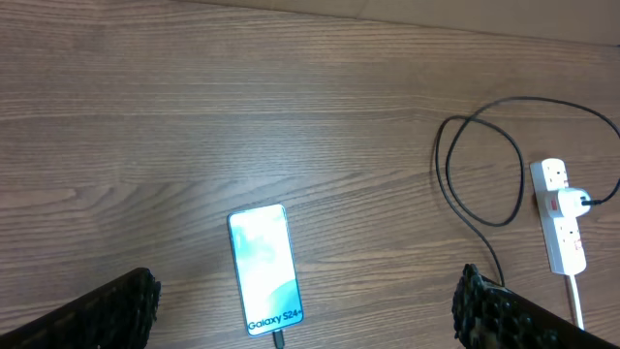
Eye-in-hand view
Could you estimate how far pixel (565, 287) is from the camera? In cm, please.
57.3
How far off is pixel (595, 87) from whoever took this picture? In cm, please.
67.9
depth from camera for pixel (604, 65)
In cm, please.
69.9
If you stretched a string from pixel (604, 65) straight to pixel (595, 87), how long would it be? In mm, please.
71
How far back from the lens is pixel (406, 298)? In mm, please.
475
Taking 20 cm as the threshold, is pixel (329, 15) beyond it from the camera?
yes
